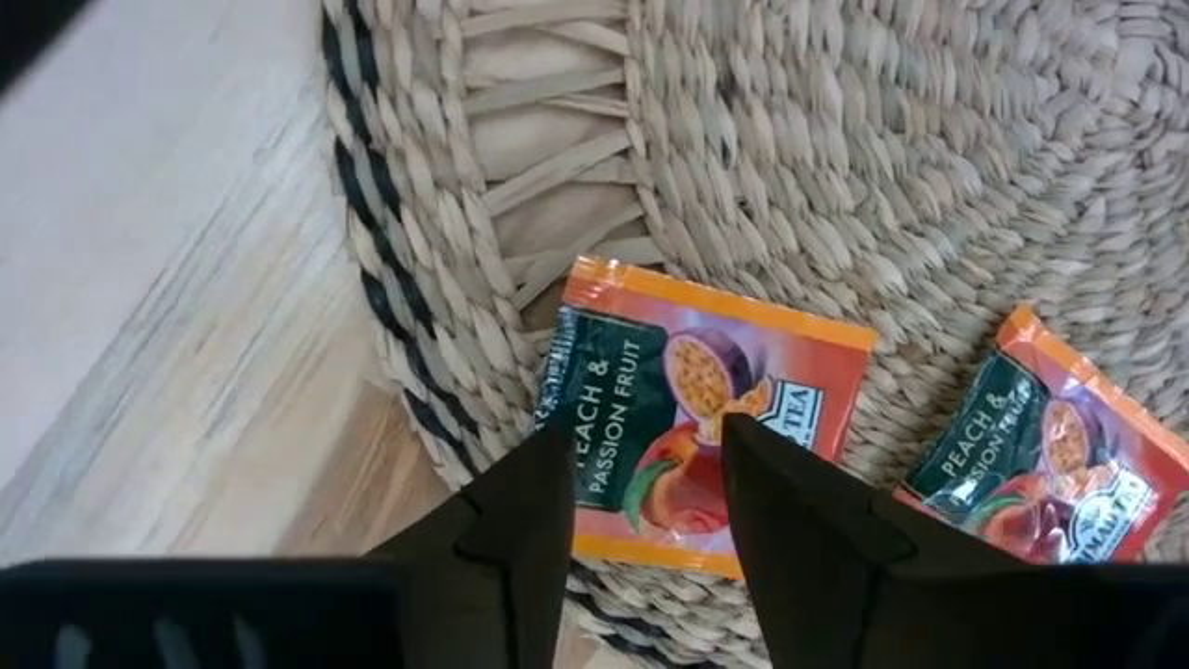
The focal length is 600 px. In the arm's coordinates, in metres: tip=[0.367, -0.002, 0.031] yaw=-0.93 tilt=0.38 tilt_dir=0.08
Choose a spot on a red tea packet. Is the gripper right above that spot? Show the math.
Red tea packet: pixel (697, 437)
Going straight down, the gripper lands at: (624, 425)
Offset right in the image ≈ 0.016 m
Offset up in the image ≈ -0.003 m
Image right, in the arm's axes = (cos(yaw), sin(yaw)) = (cos(-0.93), sin(-0.93)) = (0.598, -0.802)
Image up, in the arm's axes = (-sin(yaw), cos(yaw)) = (0.802, 0.598)
Move = offset right × image right + offset up × image up = 0.016 × (0.598, -0.802) + (-0.003) × (0.802, 0.598) = (0.007, -0.015) m
Target = tip + move = (0.367, -0.002) + (0.007, -0.015) = (0.374, -0.017) m
Distance to move = √(0.007² + (-0.015)²) = 0.017 m
Lined up (within 0.02 m)? 0.017 < 0.02, so yes
